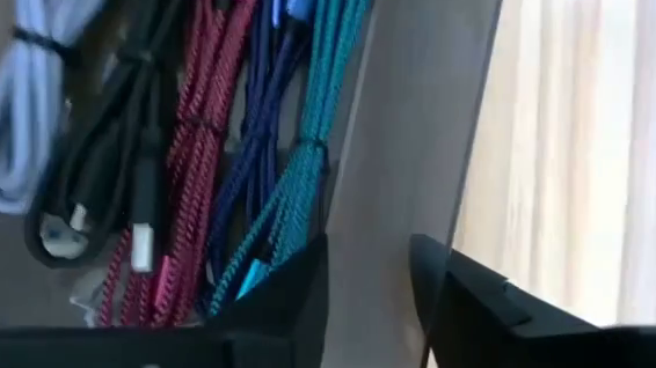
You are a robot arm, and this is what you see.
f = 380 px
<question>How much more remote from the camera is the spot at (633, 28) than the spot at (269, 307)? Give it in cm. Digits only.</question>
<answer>12.9</answer>
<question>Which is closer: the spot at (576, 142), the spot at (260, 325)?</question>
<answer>spot at (260, 325)</answer>
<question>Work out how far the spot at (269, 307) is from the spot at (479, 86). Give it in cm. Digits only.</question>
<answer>15.1</answer>
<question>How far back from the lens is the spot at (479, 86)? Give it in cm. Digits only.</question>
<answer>17.2</answer>
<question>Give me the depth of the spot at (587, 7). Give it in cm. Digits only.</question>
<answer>18.5</answer>
